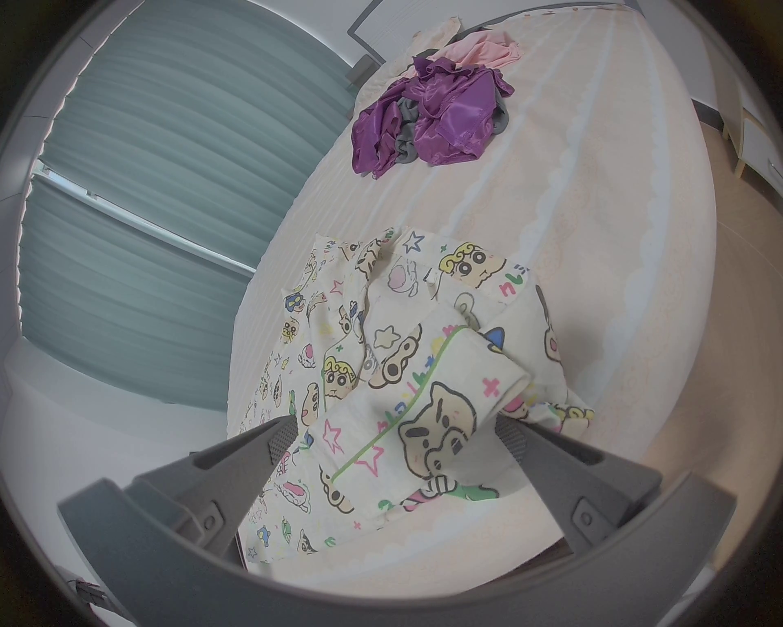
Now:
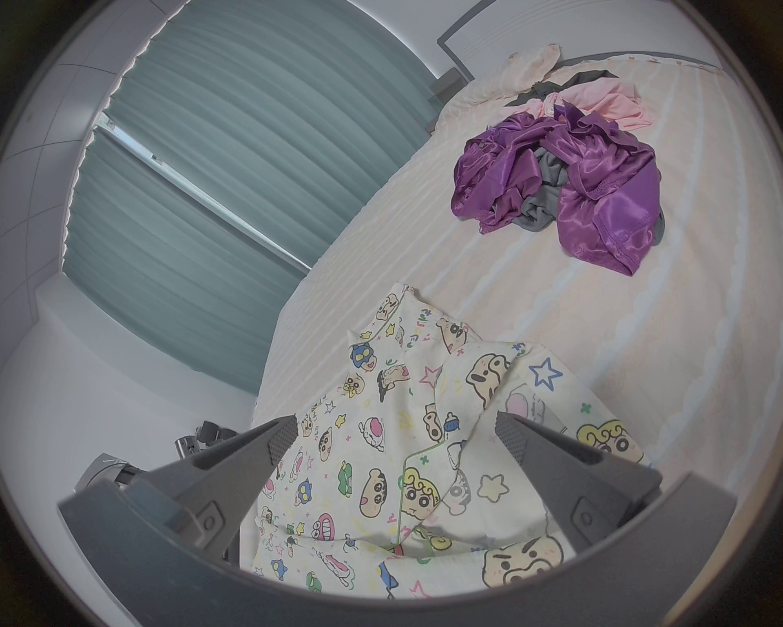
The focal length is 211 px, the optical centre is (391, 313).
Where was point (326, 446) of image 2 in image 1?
[278, 393]
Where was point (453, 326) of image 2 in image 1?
[352, 245]
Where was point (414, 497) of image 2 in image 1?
[333, 379]
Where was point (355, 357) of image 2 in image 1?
[288, 305]
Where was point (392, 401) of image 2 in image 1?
[314, 317]
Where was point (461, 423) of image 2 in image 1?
[358, 303]
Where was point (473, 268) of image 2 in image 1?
[368, 204]
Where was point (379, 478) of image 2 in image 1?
[315, 389]
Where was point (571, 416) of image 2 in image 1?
[434, 258]
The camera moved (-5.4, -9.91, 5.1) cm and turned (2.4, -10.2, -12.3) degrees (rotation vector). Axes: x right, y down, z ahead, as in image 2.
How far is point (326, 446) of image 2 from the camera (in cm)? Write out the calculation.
In image 1: (278, 393)
Lens distortion: too large to triangulate
Depth ≈ 28.9 cm
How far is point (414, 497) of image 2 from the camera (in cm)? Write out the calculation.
In image 1: (333, 379)
Lens distortion: too large to triangulate
Depth ≈ 14.9 cm
